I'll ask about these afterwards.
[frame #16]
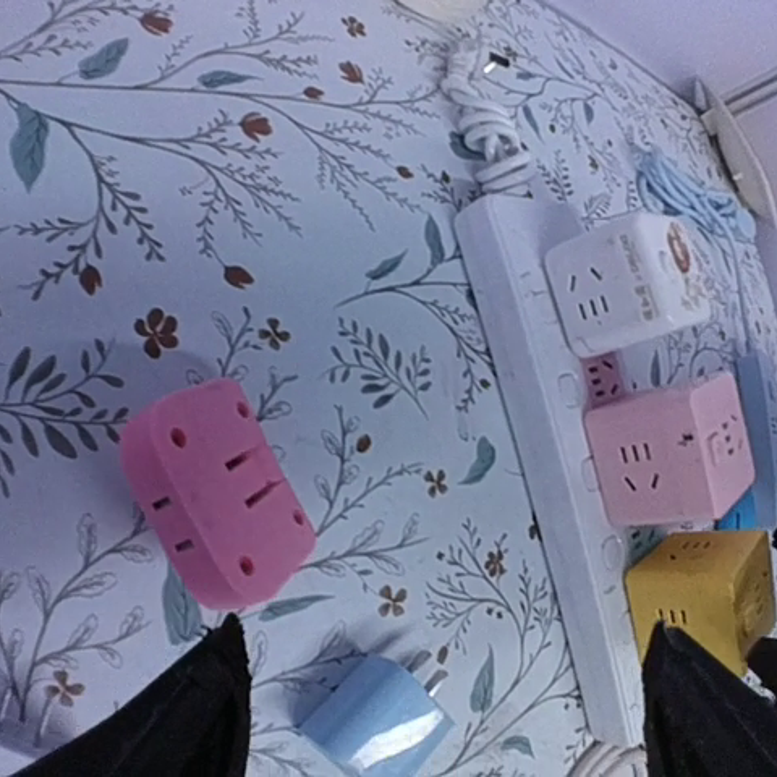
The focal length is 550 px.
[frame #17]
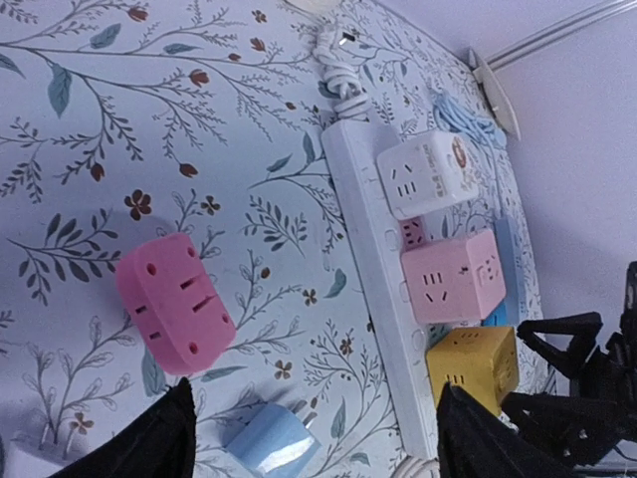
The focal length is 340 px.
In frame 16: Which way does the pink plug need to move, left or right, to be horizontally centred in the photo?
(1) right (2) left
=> 1
